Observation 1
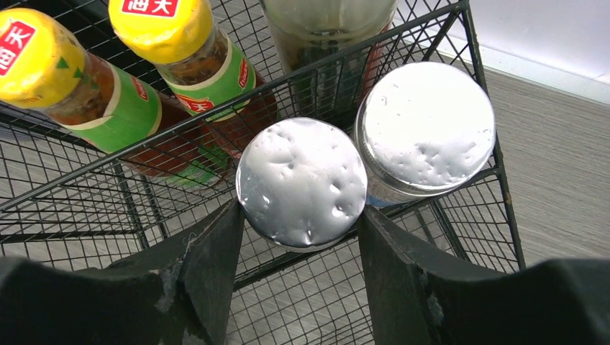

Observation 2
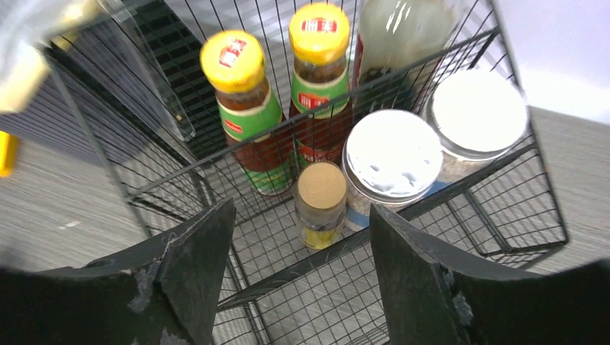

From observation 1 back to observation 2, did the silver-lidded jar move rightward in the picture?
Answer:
yes
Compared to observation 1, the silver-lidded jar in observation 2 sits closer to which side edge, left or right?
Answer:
right
